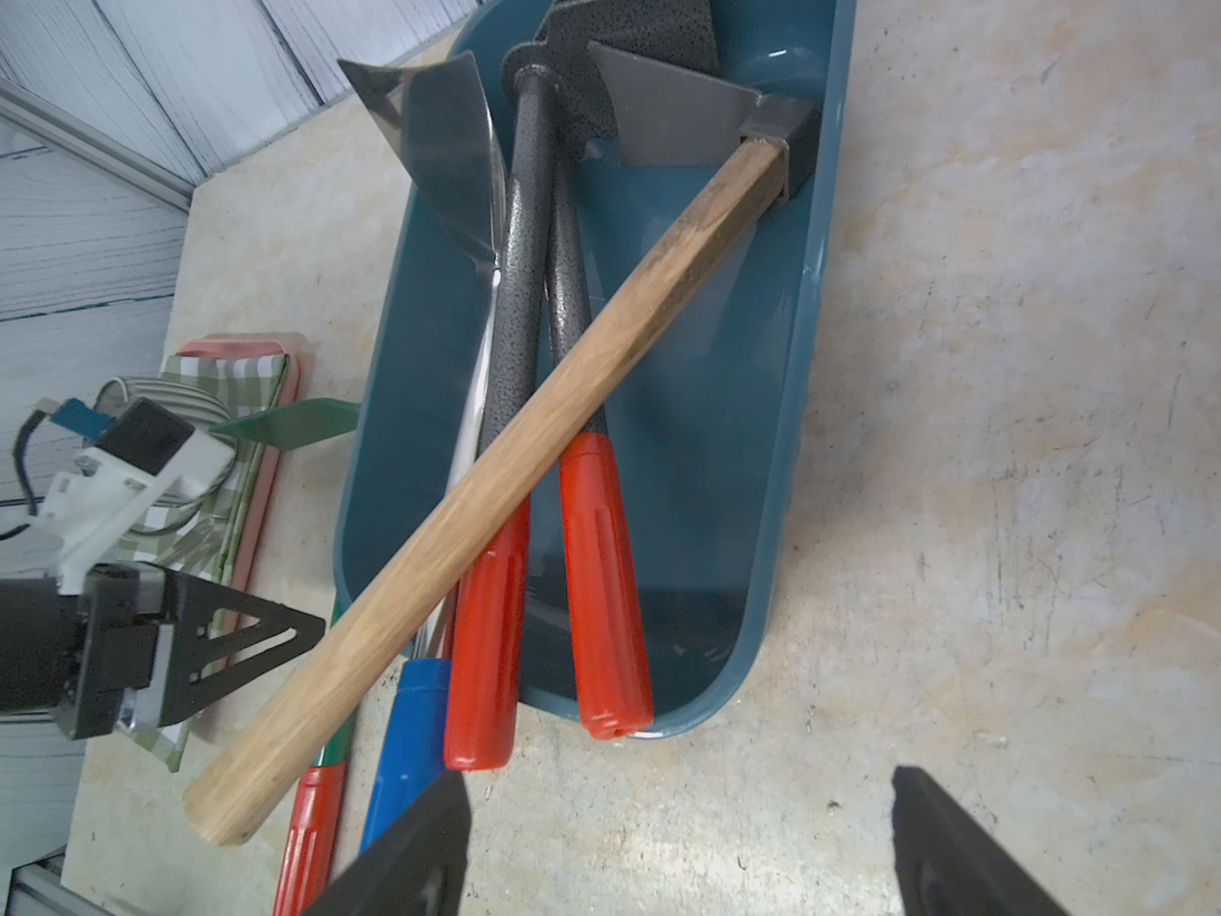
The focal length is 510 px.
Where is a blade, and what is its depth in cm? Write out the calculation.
Pixel: (427, 103)
Endpoints: (407, 170), (490, 116)
Apparent span = sqrt((490 - 407)^2 + (170 - 116)^2) = 99 px
Actual span ≈ 5.2 cm
Distance from the camera = focal length * actual span / apparent span = 510 * 5.2 / 99 = 26.8 cm
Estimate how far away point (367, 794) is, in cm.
34.1
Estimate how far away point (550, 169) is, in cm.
25.6
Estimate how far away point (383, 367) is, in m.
0.28
